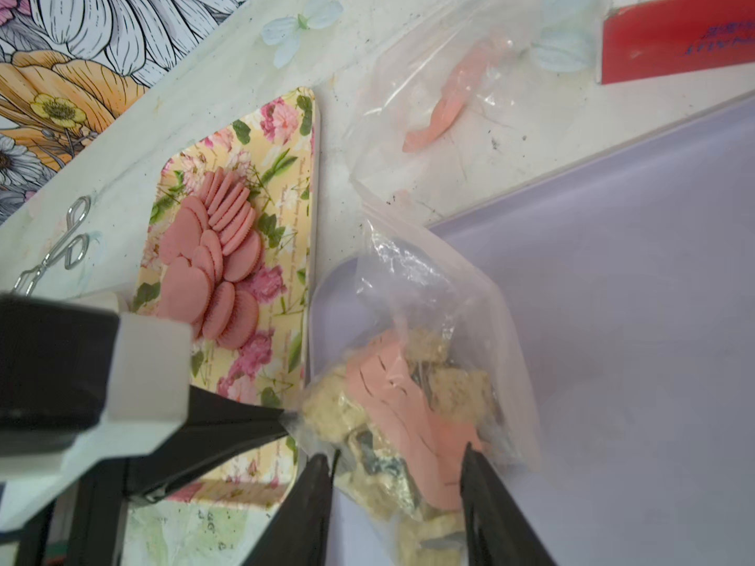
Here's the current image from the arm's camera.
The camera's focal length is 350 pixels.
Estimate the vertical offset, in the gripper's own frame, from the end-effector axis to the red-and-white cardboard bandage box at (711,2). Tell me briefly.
Target offset 115 millimeters up.
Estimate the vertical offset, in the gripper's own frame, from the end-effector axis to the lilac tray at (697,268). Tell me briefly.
Target offset 19 millimeters up.
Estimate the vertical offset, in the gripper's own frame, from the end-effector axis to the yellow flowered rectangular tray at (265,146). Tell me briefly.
Target offset 35 millimeters up.
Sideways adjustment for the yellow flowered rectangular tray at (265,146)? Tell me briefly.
127 millimeters to the left, more or less.
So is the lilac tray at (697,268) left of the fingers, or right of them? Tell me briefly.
Hmm, right.
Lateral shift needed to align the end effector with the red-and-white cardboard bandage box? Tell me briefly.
From here, 134 millimeters to the right.
